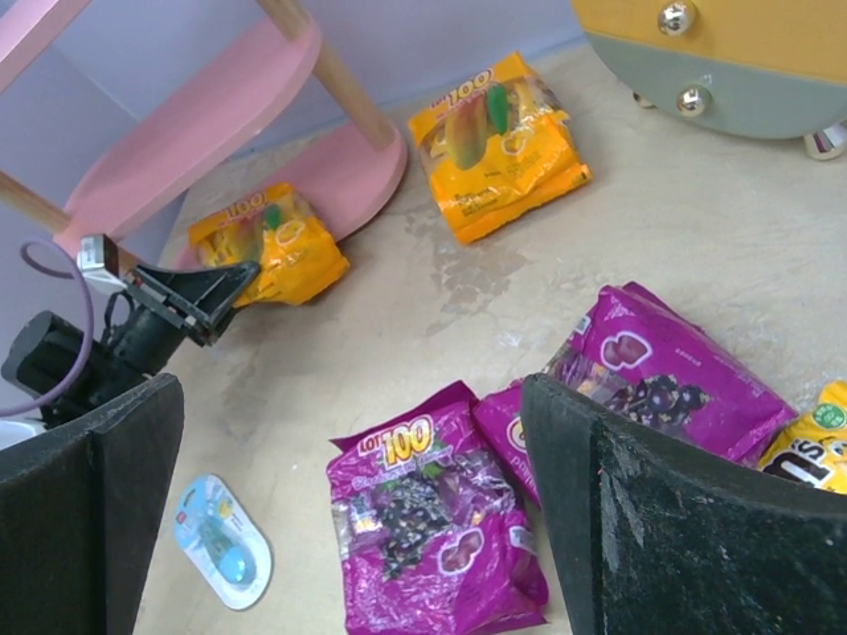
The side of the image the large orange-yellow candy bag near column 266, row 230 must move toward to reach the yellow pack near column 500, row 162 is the right.
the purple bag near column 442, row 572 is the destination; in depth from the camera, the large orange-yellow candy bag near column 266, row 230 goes closer
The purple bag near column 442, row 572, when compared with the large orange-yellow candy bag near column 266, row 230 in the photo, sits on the right.
